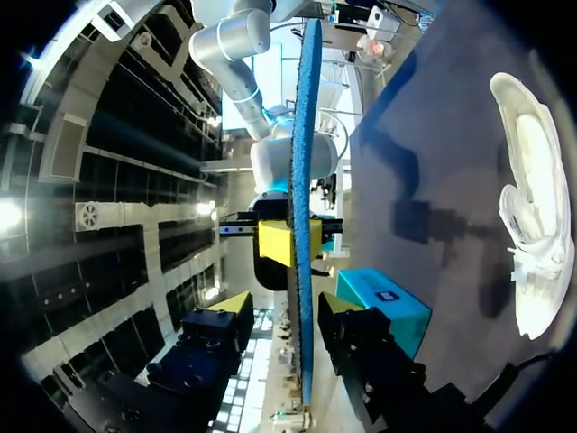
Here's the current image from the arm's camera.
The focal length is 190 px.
1. What's the distance to point (x=154, y=290) from the camera position, in feet? Return JSON.
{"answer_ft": 14.0}
2. What's the distance to point (x=426, y=119) from the camera position, in feet? Return JSON.
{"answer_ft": 1.0}
3. What's the distance to point (x=145, y=327) from the camera position, in feet? Return JSON.
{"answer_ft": 11.9}
4. What's the distance to point (x=204, y=207) from the camera position, in feet? Return JSON.
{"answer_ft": 22.3}
